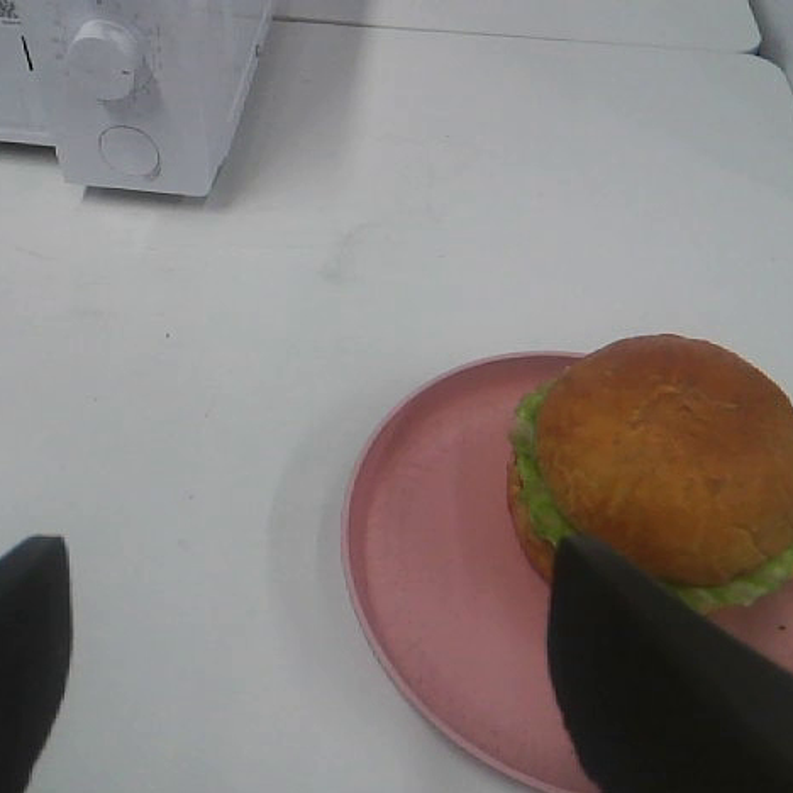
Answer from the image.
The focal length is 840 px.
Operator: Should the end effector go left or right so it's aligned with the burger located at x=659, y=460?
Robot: Right
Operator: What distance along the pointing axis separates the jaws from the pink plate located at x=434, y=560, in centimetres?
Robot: About 21.4 centimetres
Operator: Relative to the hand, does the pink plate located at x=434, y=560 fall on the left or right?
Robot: Right
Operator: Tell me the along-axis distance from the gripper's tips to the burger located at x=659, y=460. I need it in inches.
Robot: About 6.7 inches
